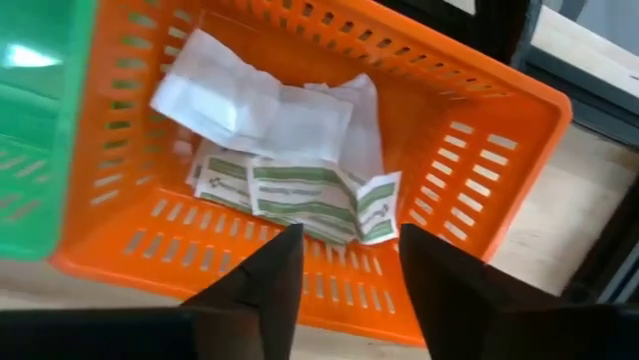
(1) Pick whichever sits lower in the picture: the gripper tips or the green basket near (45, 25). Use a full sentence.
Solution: In the picture, the gripper tips appear lower than the green basket near (45, 25).
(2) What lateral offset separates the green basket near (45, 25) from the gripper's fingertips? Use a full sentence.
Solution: I need to move sideways to line up with the green basket near (45, 25), and the move is 124 mm to the left.
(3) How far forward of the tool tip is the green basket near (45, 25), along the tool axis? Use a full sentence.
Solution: Along the gripper's pointing direction, the green basket near (45, 25) lies ahead of the fingertips by 48 mm.
